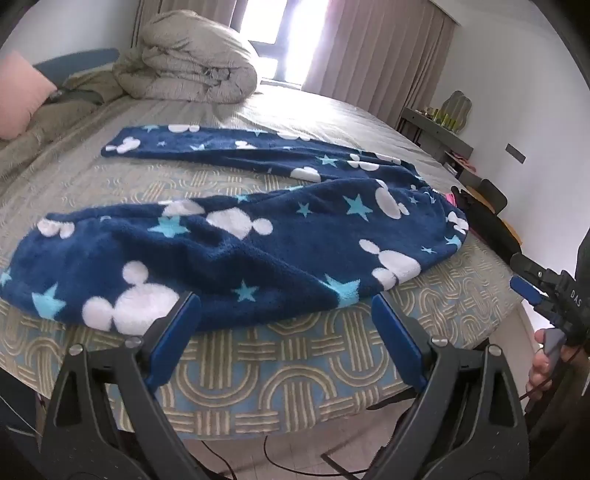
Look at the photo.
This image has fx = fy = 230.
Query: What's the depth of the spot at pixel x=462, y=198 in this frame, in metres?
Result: Estimated at 0.49 metres.
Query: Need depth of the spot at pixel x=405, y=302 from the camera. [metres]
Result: It's about 0.24 metres away.
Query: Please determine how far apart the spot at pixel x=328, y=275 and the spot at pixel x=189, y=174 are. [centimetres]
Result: roughly 29 centimetres
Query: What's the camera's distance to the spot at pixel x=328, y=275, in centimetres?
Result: It's roughly 24 centimetres from the lens.
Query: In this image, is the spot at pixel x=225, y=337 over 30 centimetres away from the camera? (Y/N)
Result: N
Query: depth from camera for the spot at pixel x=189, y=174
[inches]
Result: Maybe 14 inches.
